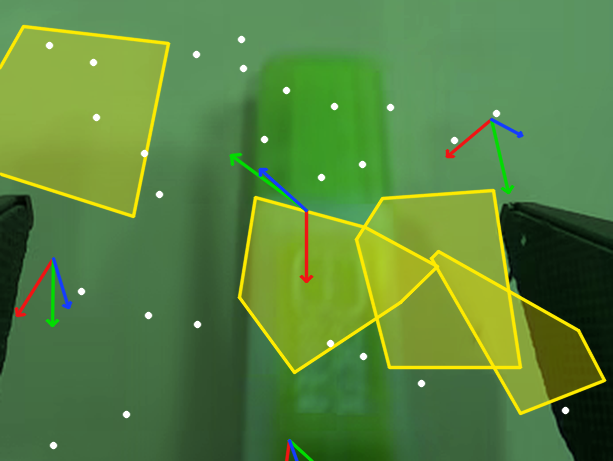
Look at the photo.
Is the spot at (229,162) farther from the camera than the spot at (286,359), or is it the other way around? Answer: the spot at (229,162)
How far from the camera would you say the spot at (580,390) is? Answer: 88 millimeters
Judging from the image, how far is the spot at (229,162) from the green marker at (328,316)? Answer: 46 millimeters
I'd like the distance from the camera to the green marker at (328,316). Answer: 111 millimeters
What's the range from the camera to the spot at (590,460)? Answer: 86 millimeters
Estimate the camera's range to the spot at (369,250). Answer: 116 millimeters
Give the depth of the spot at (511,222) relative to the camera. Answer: 102 millimeters
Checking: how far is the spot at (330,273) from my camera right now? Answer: 114 millimeters
